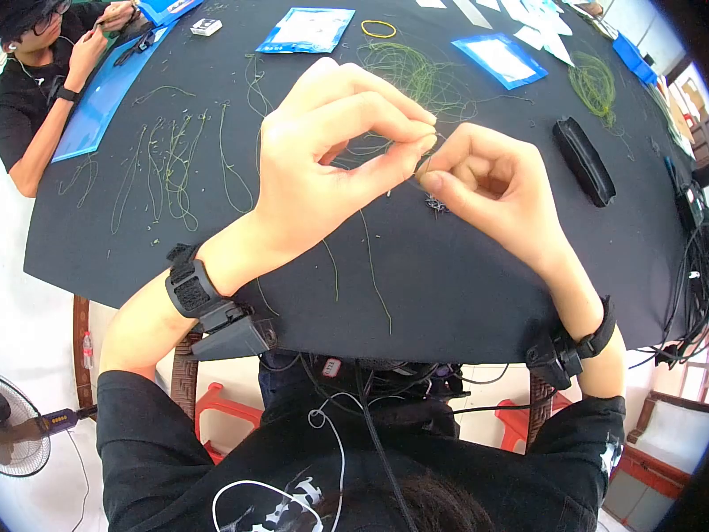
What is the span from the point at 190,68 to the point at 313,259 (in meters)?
0.342

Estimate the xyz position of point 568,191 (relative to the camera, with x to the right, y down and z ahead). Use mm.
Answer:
(252, -86, 233)

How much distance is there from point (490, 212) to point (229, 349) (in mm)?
200

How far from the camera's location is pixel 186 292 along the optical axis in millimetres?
155

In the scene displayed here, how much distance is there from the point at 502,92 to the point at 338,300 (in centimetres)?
30.3

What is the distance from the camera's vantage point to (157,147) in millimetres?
238

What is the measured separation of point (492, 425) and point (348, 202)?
117.3 centimetres

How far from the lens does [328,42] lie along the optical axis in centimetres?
24.6

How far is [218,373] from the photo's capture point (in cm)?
106.5

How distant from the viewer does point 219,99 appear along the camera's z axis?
0.244 meters

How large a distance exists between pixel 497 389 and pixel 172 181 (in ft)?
4.053

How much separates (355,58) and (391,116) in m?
0.227

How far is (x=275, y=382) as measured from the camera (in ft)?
1.452

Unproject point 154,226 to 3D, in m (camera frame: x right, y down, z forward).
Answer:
(-0.209, -0.043, 0.226)

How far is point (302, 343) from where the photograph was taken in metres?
0.214

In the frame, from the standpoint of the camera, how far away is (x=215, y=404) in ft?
2.619

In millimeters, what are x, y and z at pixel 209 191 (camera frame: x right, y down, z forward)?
(-141, -74, 231)

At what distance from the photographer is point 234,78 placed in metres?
0.247
